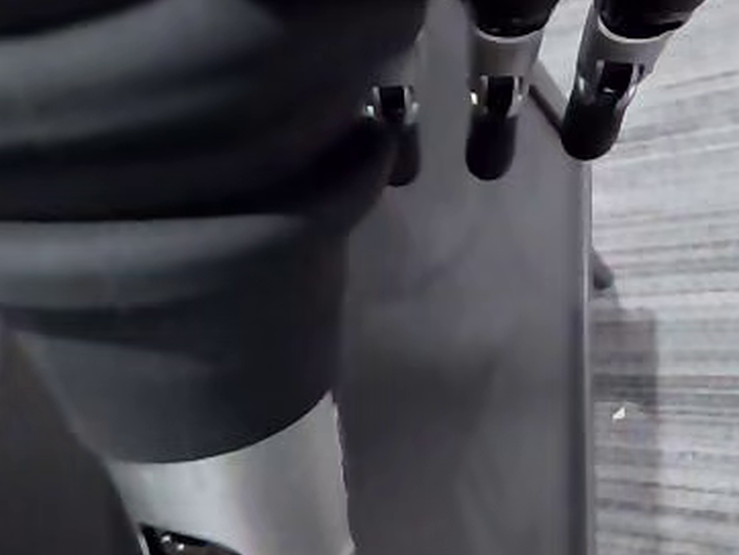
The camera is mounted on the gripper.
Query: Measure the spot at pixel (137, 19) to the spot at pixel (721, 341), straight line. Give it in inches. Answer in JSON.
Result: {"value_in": 24.4}
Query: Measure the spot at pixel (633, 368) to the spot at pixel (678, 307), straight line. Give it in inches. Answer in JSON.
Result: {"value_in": 2.9}
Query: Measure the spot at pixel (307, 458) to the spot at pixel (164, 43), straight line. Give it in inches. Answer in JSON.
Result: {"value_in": 1.8}
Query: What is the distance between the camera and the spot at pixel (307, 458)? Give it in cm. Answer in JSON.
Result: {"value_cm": 7.1}
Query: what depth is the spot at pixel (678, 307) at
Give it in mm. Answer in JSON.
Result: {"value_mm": 582}
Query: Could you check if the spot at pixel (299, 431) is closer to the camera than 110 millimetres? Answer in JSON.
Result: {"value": true}
